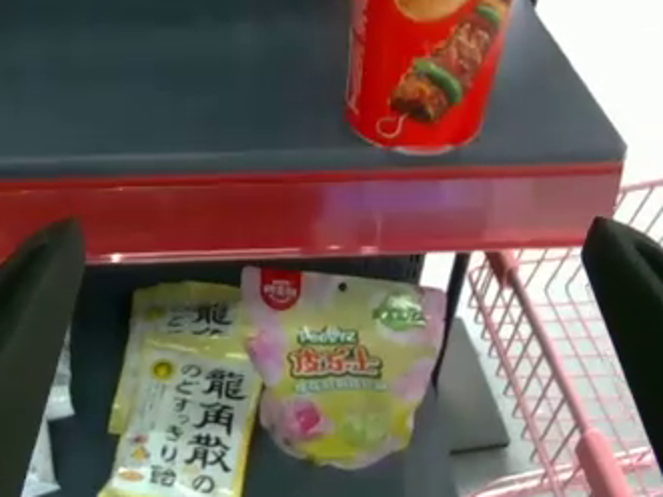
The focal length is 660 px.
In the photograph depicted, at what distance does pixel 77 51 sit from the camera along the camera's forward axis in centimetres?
36.2

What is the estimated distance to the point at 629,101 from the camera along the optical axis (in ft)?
7.036

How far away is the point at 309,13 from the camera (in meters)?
0.402

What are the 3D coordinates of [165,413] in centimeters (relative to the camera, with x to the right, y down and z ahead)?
(-16.6, 16.5, 63.4)

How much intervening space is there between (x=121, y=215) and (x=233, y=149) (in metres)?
0.058

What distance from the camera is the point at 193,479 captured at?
0.598 metres

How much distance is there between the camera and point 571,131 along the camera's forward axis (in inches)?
12.47

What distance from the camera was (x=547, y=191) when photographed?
308 mm

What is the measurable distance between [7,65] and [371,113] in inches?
8.20

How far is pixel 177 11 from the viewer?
15.84 inches

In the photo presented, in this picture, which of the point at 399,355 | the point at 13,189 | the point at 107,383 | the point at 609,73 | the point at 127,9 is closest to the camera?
the point at 13,189

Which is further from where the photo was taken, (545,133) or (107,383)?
(107,383)

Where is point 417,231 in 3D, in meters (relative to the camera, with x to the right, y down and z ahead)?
(0.039, -0.007, 0.308)

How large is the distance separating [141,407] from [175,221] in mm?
404

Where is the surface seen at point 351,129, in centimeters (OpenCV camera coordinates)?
(0.9, -5.5, 30.8)

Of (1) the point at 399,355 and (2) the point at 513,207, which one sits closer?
(2) the point at 513,207

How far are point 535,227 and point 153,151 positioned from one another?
0.180m

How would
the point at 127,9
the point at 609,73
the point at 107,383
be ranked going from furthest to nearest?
the point at 609,73, the point at 107,383, the point at 127,9

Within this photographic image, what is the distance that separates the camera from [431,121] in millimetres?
286

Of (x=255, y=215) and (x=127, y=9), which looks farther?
(x=127, y=9)

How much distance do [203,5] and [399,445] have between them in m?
0.446

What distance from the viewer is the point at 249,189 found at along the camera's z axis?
11.43 inches

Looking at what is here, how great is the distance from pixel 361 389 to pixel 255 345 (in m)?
0.101
